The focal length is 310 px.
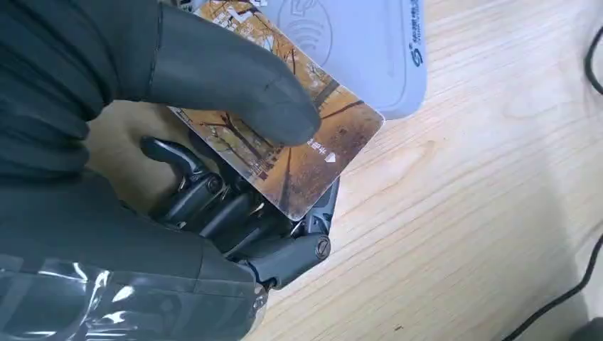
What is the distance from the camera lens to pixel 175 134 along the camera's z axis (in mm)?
153

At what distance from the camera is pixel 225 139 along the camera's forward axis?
12.3cm

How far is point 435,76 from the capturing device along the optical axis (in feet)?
0.649

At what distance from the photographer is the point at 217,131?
4.82 inches
